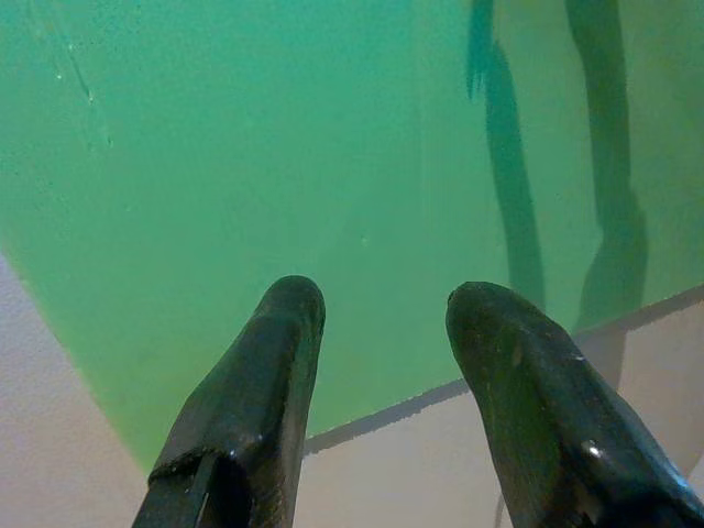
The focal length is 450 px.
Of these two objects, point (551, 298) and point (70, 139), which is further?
point (551, 298)

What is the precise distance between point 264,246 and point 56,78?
92mm

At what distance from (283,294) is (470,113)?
15.0 centimetres

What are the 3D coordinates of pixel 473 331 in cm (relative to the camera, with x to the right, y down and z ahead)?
(2.3, 1.4, 8.8)

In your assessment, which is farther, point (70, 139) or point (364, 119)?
point (364, 119)

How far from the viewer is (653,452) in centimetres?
5.7

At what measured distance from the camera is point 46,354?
0.595 ft

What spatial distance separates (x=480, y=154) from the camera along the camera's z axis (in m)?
0.21

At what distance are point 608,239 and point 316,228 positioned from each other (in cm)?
19.3

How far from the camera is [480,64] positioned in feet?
0.63

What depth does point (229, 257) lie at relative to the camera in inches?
7.47

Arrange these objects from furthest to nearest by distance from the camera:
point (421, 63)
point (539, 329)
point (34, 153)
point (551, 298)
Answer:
point (551, 298) > point (421, 63) > point (34, 153) > point (539, 329)

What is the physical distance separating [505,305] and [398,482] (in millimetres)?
304

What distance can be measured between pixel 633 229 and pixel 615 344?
0.13 meters

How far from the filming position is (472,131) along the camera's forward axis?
0.673 ft

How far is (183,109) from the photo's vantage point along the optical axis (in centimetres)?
15.7

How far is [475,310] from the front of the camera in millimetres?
87

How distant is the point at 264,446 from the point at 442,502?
1.259 feet

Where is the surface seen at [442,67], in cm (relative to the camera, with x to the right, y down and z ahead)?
(3.7, -8.1, 18.7)

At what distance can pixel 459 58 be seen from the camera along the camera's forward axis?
0.617 ft

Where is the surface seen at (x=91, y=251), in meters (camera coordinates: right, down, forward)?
(-0.100, -0.004, 0.168)

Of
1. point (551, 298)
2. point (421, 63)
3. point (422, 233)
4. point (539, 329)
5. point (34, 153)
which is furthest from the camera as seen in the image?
point (551, 298)

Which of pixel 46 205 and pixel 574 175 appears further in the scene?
pixel 574 175
